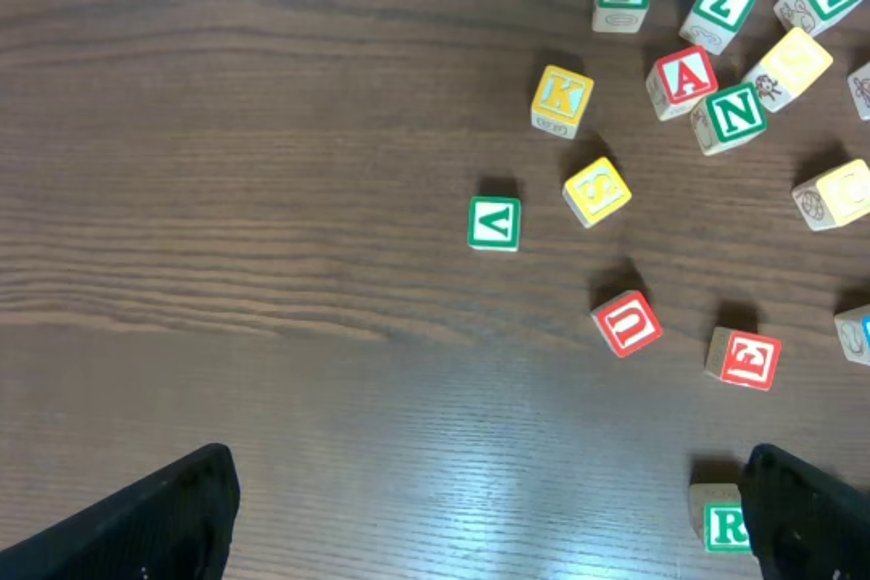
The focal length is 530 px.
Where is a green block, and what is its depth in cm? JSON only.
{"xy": [497, 219], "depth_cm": 31.7}
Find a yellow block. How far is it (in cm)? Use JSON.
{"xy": [796, 62], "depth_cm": 30.0}
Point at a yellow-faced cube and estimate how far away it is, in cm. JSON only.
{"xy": [596, 192], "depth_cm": 31.2}
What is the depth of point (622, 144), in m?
0.34
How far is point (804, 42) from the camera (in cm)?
29.9
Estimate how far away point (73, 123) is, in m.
0.38
